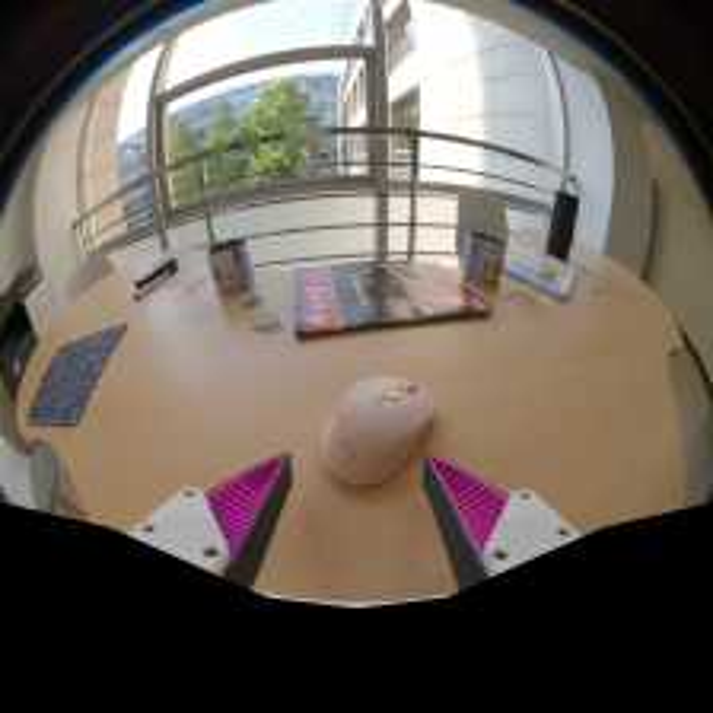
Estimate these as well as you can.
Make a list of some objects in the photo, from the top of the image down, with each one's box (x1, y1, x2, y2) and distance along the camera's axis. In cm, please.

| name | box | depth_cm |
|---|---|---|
| white chair | [455, 188, 509, 261] | 121.6 |
| magazine | [503, 239, 579, 299] | 51.0 |
| printed cup | [207, 239, 255, 293] | 39.9 |
| magazine | [296, 261, 490, 334] | 41.2 |
| beige computer mouse | [321, 376, 436, 484] | 20.2 |

